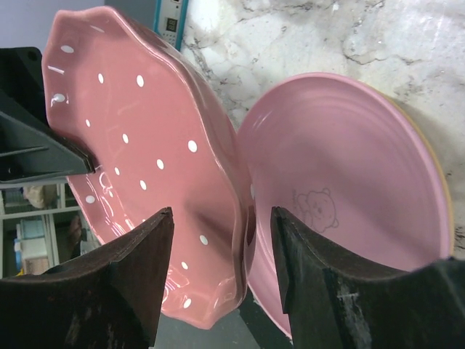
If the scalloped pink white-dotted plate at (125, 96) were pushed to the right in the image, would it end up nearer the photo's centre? yes
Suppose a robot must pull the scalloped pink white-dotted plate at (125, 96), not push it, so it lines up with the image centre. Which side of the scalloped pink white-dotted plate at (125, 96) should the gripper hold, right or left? right
